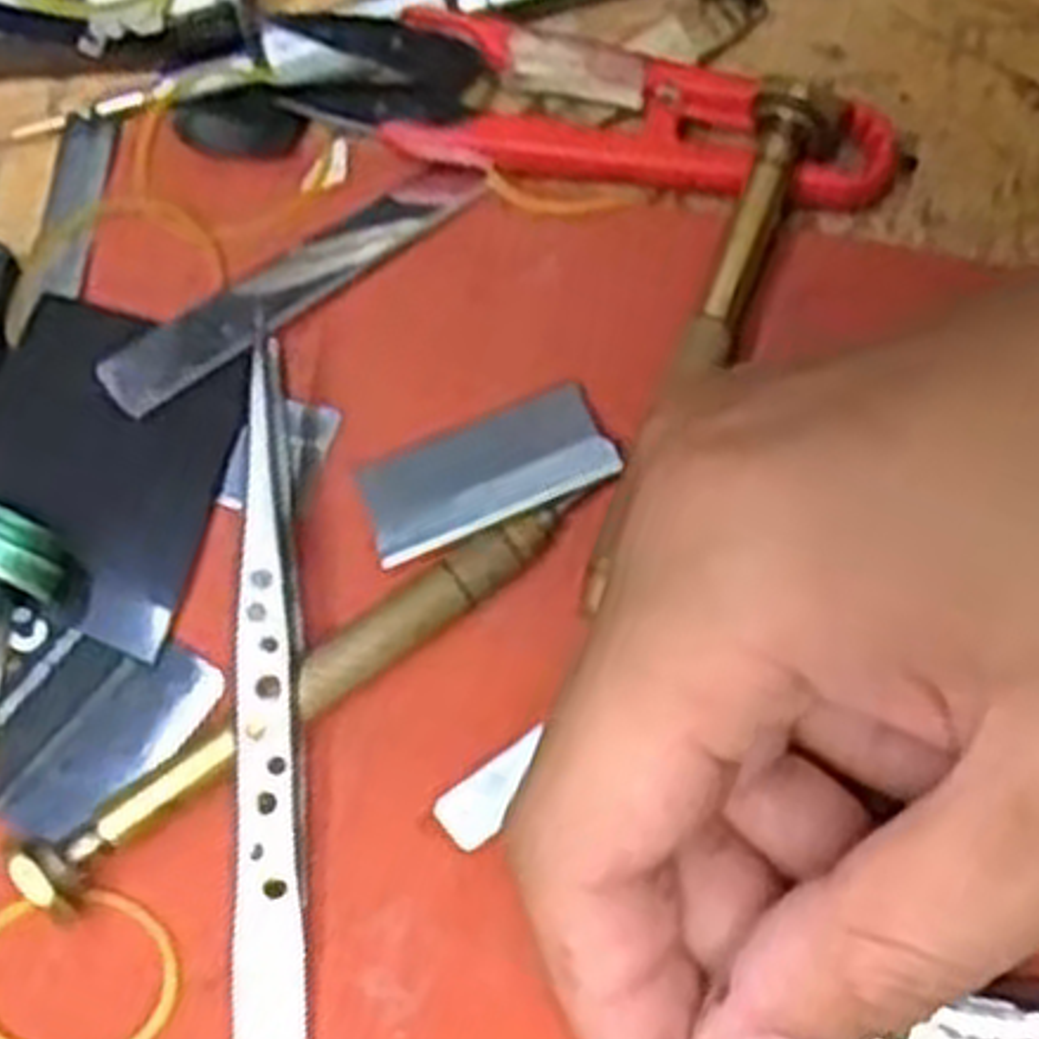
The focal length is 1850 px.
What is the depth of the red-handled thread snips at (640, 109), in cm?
30.3
